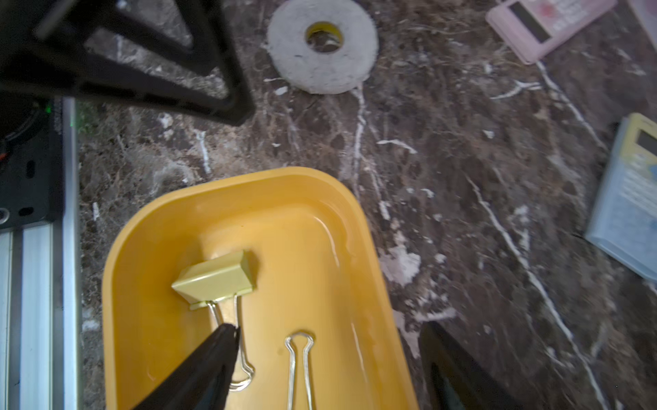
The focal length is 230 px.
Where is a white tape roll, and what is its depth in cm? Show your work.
Position in the image: (322, 73)
Endpoints: (268, 46), (377, 46)
Size in pixels = 377 - 268 = 109 px
Physical size ≈ 12.0 cm
Distance from the camera = focal length × physical size / size in pixels = 230 × 12.0 / 109 = 25.3 cm
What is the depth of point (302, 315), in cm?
19.8
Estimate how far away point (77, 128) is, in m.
0.218
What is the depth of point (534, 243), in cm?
23.4
